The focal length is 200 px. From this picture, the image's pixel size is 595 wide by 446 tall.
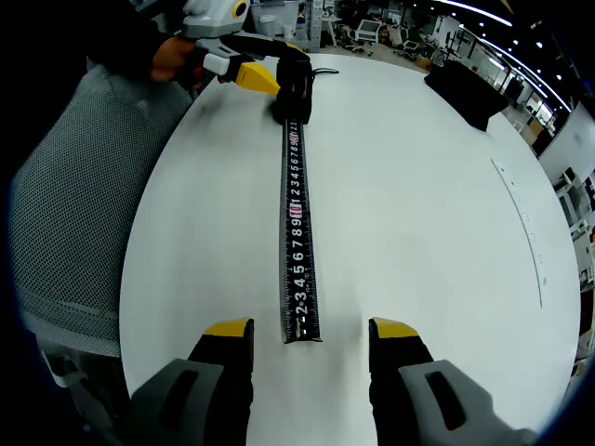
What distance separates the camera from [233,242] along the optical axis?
6.31 inches

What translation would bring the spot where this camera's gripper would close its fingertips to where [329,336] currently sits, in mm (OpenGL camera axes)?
(14, -19, -5)

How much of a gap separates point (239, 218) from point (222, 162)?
3.21 inches

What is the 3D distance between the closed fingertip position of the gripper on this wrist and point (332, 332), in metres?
0.023

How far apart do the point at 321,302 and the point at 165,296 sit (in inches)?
5.43

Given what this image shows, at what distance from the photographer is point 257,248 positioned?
0.159m

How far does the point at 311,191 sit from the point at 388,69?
0.521 meters

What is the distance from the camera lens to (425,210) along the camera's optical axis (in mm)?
180

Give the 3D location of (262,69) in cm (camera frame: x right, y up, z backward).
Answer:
(-4.4, 16.3, -14.9)

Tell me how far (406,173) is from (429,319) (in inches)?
6.22

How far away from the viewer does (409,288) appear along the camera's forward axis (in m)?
0.146

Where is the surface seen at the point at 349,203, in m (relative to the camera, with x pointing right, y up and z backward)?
(0.041, 0.024, -0.180)

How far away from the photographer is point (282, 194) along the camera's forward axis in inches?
6.91

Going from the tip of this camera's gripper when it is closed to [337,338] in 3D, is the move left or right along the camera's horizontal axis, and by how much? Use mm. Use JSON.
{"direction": "right", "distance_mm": 20}

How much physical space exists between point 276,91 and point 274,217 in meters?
0.127

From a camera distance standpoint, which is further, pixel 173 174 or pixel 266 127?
pixel 266 127

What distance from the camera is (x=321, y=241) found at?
0.163 m

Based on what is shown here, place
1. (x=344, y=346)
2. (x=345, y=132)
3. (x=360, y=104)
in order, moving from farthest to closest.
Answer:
(x=360, y=104) > (x=345, y=132) > (x=344, y=346)

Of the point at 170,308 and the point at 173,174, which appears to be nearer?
the point at 170,308

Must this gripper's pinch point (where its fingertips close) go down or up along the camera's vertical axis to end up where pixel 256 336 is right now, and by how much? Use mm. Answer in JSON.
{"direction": "down", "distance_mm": 19}

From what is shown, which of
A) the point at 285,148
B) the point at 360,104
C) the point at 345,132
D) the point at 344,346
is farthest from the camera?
the point at 360,104

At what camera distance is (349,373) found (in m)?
0.117

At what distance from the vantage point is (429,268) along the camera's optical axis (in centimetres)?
15.3

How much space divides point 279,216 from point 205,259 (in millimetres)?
75

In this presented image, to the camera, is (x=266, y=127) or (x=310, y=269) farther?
(x=266, y=127)

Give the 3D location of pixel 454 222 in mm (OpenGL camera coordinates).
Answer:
(167, 7, -175)

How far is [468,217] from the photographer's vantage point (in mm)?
179
